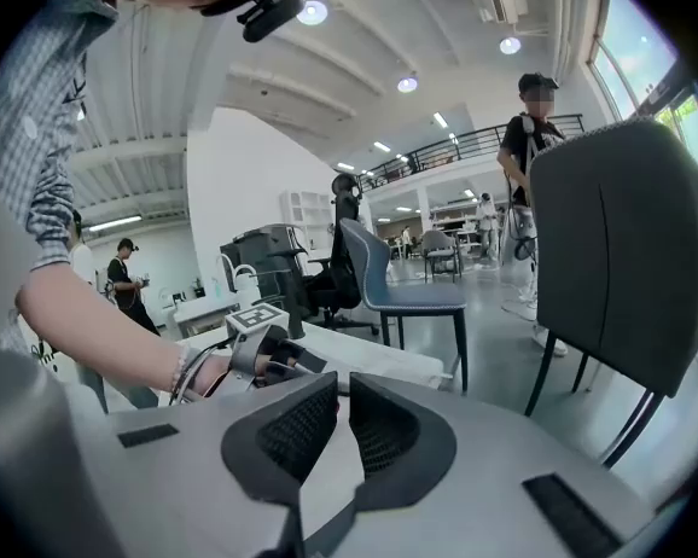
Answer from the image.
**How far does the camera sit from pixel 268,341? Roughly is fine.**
0.2 metres

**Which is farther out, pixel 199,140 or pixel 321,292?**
pixel 199,140

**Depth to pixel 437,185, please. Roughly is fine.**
4.7 metres

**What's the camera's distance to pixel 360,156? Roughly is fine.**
6.5 metres

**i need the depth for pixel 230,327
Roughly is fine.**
0.2 metres

